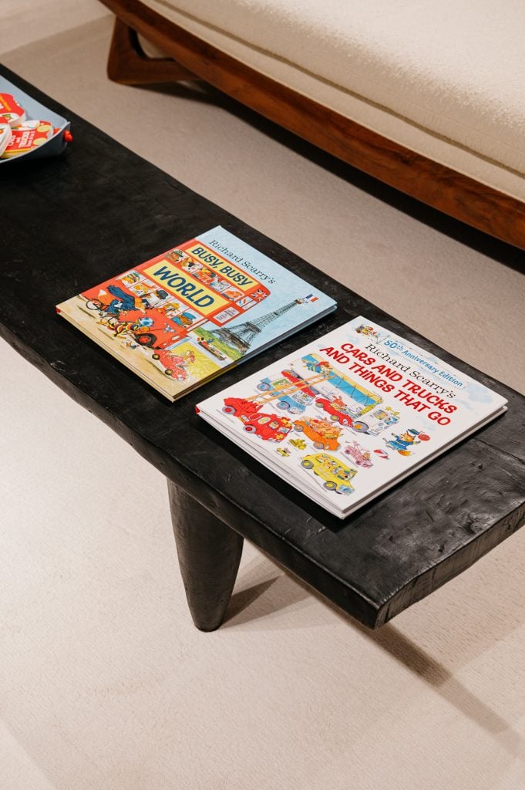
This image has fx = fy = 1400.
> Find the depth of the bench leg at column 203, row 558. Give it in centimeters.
The bench leg at column 203, row 558 sits 195 cm from the camera.
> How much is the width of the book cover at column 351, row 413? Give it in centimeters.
Side to side, the width of the book cover at column 351, row 413 is about 23 cm.
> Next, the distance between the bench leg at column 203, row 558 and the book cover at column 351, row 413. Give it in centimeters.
The actual distance between the bench leg at column 203, row 558 and the book cover at column 351, row 413 is close to 33 cm.
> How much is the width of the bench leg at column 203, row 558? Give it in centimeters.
The real width of the bench leg at column 203, row 558 is roughly 9 cm.
